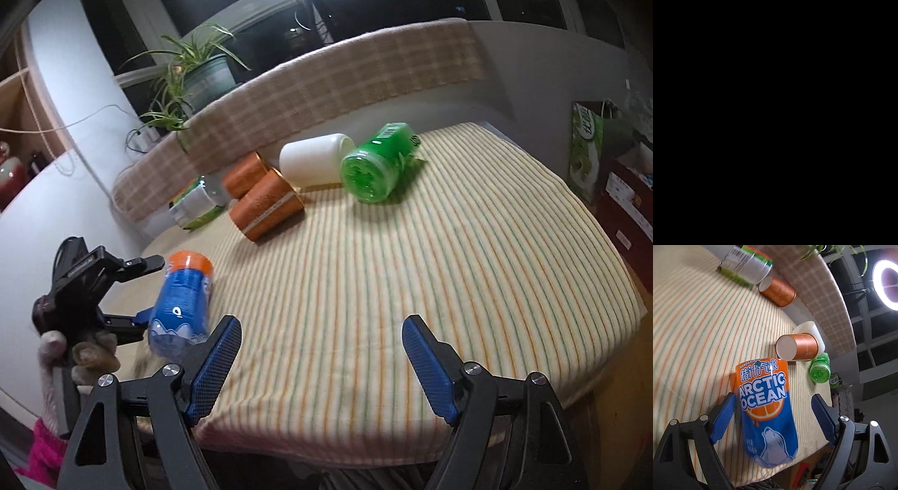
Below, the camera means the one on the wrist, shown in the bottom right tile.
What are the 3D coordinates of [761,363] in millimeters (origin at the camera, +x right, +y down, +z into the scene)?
(-14, -4, 116)

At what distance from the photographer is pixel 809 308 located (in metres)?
0.348

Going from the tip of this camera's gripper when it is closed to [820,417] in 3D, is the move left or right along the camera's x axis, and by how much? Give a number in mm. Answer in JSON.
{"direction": "right", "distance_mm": 42}

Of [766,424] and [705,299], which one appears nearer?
[766,424]

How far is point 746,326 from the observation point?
0.187 meters

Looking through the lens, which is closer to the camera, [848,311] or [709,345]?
[709,345]

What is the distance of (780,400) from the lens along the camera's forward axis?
114mm

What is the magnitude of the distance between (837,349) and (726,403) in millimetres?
589

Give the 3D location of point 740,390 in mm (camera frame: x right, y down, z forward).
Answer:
(-37, 25, 119)

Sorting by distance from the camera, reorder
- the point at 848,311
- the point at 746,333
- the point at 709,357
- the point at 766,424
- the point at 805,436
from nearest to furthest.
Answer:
the point at 766,424 → the point at 709,357 → the point at 746,333 → the point at 805,436 → the point at 848,311

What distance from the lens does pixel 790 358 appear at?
0.709 ft

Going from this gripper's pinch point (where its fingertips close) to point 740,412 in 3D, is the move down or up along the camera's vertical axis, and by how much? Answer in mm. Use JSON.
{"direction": "down", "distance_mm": 28}

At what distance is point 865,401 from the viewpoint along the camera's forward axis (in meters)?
1.693

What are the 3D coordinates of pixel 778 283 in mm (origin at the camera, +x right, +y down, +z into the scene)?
(7, -201, 226)

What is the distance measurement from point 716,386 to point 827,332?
468 millimetres

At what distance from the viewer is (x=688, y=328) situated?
0.105m

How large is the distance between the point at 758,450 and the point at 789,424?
0.145ft

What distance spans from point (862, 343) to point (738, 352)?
213.6 centimetres

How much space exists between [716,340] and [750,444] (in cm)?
13.3

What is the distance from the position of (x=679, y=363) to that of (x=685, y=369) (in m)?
0.010

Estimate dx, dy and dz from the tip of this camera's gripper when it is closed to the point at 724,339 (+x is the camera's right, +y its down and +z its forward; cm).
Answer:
(-6.8, -7.0, 1.4)

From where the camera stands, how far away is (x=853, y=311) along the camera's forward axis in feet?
3.577

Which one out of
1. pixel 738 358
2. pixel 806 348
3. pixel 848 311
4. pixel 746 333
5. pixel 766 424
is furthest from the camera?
pixel 848 311

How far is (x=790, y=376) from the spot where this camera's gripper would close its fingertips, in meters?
0.133

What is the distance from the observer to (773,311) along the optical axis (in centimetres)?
27.5

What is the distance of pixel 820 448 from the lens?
311 millimetres

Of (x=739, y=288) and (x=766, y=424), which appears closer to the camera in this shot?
(x=766, y=424)
